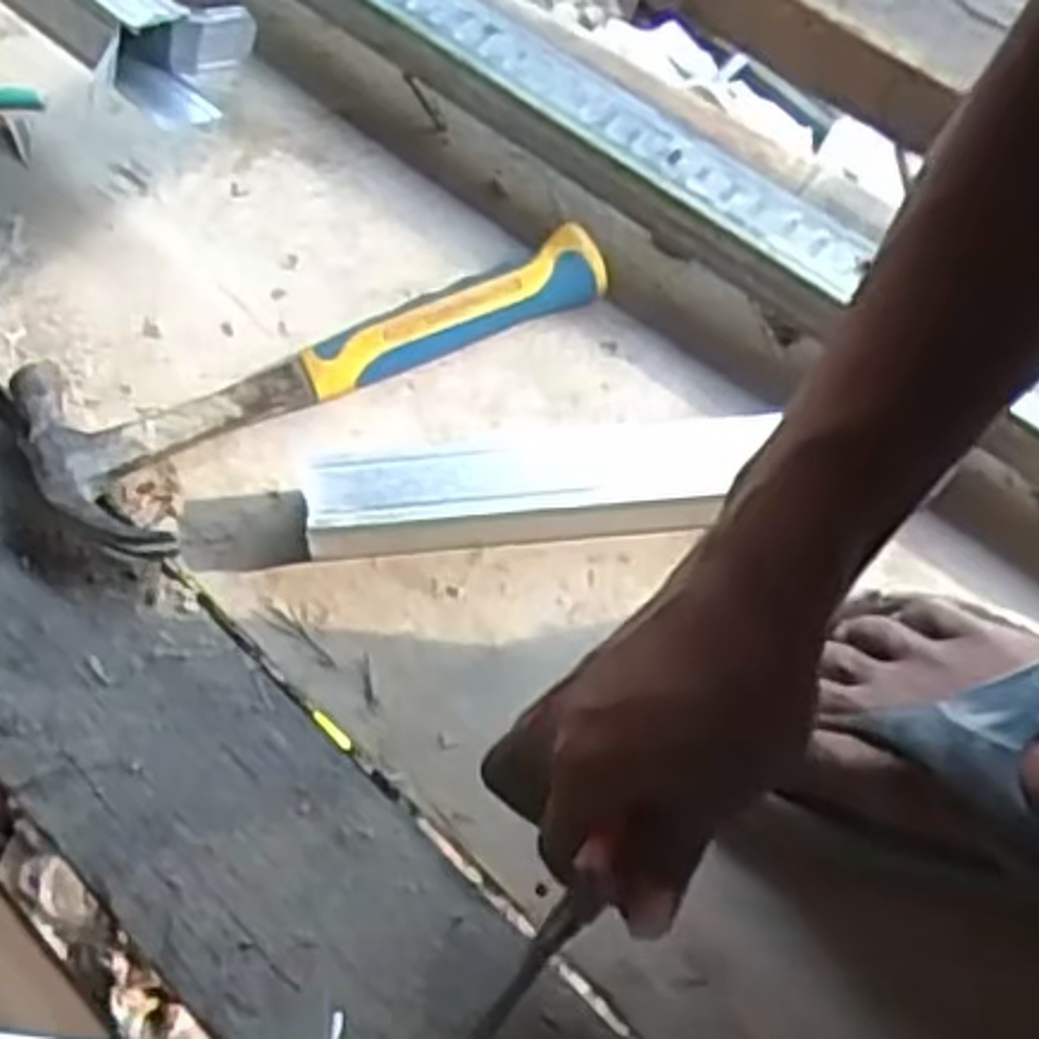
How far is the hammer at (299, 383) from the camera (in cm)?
62.7
